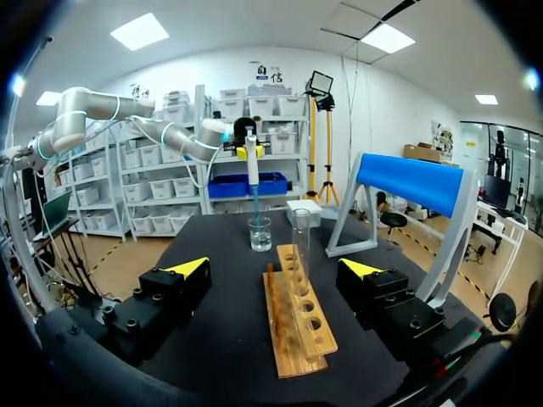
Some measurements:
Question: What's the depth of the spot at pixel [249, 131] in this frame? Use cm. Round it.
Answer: 40

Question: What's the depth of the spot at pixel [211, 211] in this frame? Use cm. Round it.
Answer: 196

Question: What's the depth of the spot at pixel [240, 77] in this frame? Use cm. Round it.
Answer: 201

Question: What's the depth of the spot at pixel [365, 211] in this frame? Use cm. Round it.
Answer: 263

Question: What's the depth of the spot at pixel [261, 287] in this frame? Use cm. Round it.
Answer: 35

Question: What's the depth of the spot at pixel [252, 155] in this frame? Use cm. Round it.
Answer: 42

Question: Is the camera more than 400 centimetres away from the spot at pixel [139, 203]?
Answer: no

